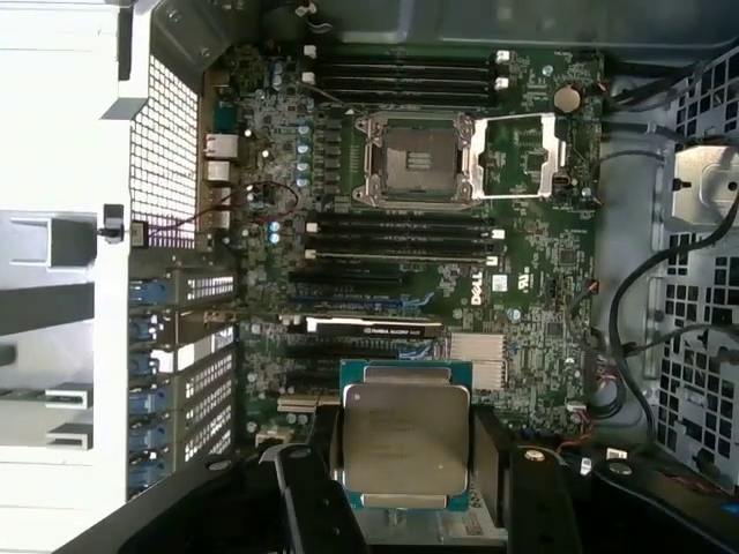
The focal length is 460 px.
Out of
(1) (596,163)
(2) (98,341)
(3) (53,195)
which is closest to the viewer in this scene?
(2) (98,341)

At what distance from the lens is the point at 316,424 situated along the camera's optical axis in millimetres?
141

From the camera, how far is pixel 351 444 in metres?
0.157

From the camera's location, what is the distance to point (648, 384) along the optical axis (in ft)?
1.248

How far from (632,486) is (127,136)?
0.786 ft

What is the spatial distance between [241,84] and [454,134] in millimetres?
174

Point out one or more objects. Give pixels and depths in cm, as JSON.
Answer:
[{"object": "cpu", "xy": [404, 431], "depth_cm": 15.6}]

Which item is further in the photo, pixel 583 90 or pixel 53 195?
pixel 53 195

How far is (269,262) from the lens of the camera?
0.370 m

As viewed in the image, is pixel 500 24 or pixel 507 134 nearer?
pixel 500 24

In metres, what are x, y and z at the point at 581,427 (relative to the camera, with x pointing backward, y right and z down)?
(-0.367, 0.171, 0.117)

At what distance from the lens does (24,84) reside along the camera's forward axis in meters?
0.392

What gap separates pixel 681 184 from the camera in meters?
0.279

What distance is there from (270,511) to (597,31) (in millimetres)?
380

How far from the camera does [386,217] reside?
362mm

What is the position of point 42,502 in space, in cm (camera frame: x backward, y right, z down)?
(-41.3, -30.0, 20.1)

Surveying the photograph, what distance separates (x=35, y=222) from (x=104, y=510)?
9.66 inches

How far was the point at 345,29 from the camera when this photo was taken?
346mm
